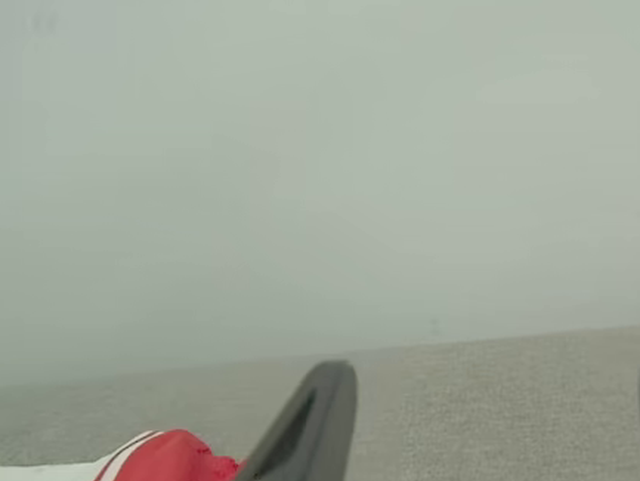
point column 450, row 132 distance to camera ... 0.608 metres.
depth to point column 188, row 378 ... 0.537 metres.
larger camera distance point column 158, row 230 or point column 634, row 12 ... Point column 158, row 230.
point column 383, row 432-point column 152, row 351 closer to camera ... Point column 383, row 432.
